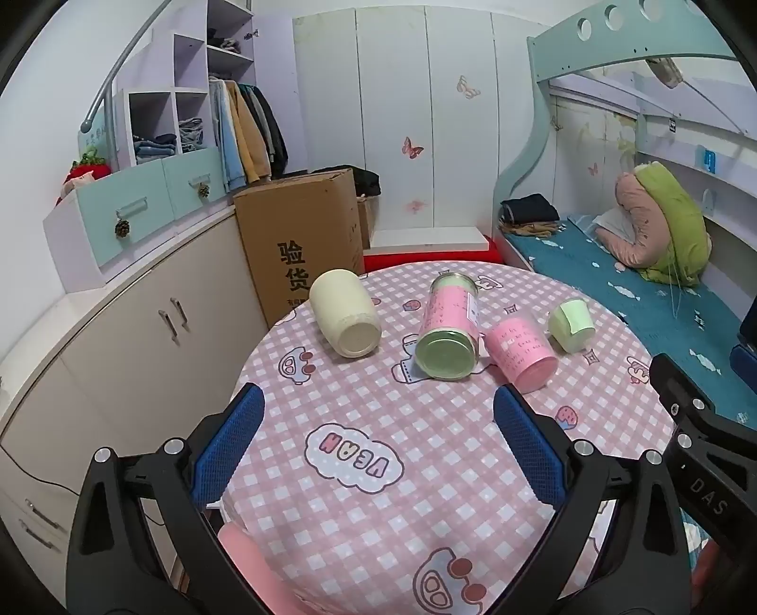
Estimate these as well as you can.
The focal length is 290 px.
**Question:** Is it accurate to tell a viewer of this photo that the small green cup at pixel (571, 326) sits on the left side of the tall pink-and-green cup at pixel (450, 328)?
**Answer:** no

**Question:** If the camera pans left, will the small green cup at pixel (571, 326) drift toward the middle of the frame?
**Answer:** no

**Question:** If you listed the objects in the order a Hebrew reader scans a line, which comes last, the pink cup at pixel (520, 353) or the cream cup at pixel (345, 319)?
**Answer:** the cream cup

